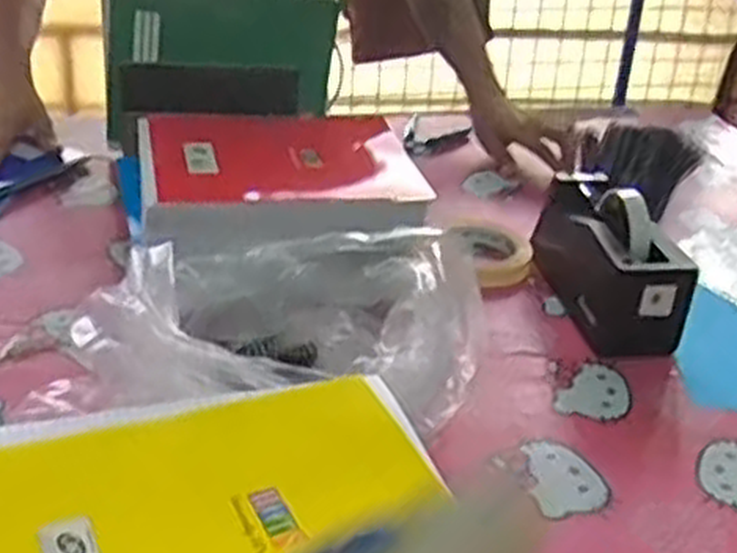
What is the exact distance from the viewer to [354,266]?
824 millimetres

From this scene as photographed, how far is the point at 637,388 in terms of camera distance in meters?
0.833

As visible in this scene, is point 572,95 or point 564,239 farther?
point 572,95

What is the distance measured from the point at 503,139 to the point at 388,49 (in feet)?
2.371

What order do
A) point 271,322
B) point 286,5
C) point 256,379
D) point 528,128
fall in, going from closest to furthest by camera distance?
1. point 256,379
2. point 271,322
3. point 286,5
4. point 528,128

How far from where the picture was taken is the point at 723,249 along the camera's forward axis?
1096mm

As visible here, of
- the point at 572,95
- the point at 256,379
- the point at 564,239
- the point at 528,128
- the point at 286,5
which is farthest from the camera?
the point at 572,95

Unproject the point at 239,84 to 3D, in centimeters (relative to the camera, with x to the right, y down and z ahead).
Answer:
(-15.1, -22.5, 112.9)

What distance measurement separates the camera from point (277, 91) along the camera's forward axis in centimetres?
113.7

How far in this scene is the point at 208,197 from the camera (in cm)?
87.6

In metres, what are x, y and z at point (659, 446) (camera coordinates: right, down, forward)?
(0.229, 0.134, 0.766)

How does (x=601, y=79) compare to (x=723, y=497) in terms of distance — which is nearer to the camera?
(x=723, y=497)

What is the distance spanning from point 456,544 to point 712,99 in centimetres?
221.9

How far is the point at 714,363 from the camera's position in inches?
33.31

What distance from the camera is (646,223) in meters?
0.870

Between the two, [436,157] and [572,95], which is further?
[572,95]

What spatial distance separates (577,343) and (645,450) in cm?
14.2

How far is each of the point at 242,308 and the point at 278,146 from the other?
219 mm

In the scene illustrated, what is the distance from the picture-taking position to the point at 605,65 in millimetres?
2176

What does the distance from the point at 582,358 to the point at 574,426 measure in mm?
97

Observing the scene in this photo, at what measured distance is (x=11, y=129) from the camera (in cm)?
109.3

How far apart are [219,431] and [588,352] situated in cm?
40.1

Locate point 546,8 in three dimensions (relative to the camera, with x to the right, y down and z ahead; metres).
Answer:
(0.379, -0.572, 2.062)
